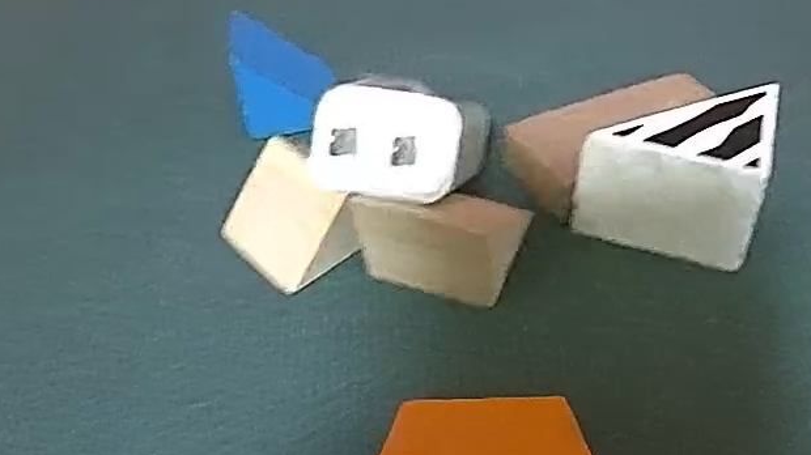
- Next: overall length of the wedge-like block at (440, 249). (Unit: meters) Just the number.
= 0.036
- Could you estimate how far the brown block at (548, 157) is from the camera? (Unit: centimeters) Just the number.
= 19.0
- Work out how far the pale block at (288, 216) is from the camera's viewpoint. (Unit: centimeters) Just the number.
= 17.8
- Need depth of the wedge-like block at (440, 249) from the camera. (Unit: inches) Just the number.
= 6.6
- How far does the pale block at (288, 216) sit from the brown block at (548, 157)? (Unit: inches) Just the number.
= 2.5
